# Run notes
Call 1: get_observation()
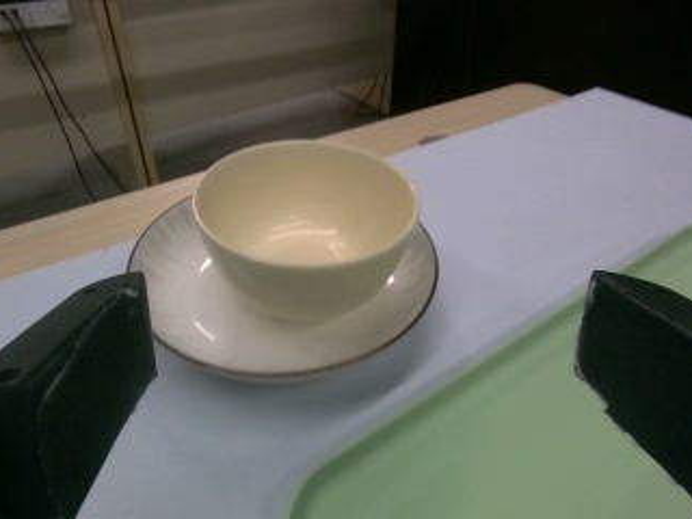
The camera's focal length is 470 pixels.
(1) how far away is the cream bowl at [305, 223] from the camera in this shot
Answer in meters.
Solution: Close to 0.328 meters.
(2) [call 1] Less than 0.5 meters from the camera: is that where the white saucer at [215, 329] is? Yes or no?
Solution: yes
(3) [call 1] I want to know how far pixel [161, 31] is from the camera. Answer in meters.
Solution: Close to 1.254 meters.
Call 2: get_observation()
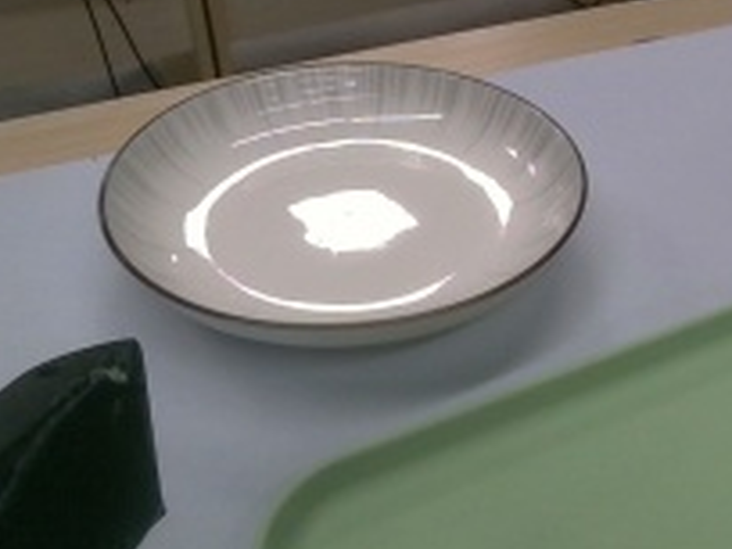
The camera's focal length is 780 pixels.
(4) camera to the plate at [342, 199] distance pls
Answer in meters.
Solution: Roughly 0.331 meters.
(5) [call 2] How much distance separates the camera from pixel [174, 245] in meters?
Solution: About 0.303 meters.
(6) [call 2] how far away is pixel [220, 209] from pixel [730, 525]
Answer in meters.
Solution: Approximately 0.222 meters.
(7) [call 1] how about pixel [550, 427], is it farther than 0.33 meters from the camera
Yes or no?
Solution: no
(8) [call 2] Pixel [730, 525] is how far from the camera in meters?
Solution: 0.206 meters from the camera.
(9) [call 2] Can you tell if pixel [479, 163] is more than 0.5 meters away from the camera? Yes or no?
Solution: no
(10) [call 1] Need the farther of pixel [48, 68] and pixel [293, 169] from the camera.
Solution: The farther one is pixel [48, 68].
